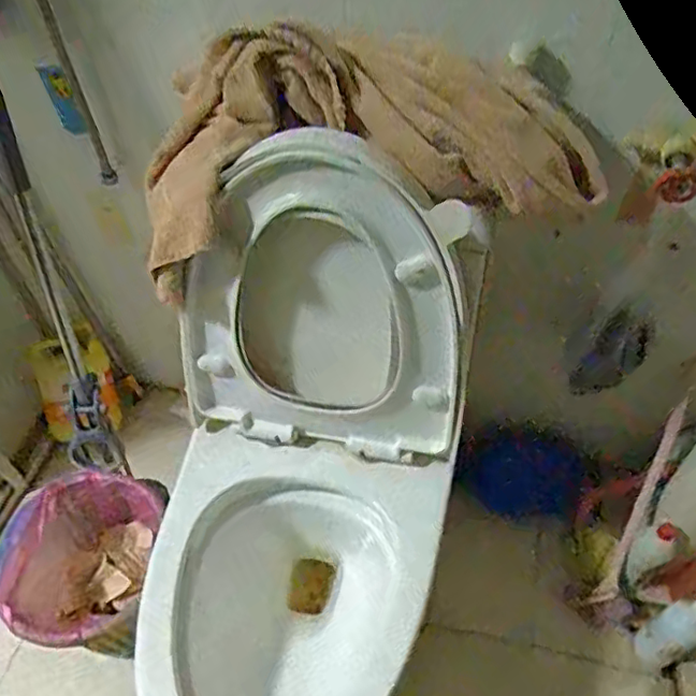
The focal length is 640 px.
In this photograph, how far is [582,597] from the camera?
1.16 m

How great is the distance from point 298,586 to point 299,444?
0.25 metres

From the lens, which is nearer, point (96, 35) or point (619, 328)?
point (96, 35)

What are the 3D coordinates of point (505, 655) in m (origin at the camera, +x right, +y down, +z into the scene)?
(0.295, 0.577, 1.193)

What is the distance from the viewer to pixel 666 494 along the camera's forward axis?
108.4 centimetres

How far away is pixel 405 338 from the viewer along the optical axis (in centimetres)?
78.0

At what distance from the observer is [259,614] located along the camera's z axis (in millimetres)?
996

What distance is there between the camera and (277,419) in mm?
921

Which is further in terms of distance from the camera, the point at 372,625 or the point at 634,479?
the point at 634,479

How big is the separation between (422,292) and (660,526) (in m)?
0.69

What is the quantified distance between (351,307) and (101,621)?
23.89 inches

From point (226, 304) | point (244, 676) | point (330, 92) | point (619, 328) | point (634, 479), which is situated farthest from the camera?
point (634, 479)

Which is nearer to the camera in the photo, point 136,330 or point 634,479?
point 634,479

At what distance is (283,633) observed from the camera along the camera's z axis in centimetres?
100.6

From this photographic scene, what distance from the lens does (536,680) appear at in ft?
3.82

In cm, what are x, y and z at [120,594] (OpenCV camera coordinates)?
(-39.2, 42.5, 109.8)

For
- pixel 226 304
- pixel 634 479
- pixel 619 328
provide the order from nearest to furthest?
1. pixel 226 304
2. pixel 619 328
3. pixel 634 479

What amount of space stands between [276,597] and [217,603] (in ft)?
0.30

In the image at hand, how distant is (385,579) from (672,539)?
1.744ft

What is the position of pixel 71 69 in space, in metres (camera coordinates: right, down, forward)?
(-0.340, -0.343, 0.783)

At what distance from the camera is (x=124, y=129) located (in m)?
0.99

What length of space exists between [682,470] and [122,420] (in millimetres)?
1153

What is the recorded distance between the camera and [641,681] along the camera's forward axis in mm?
1105
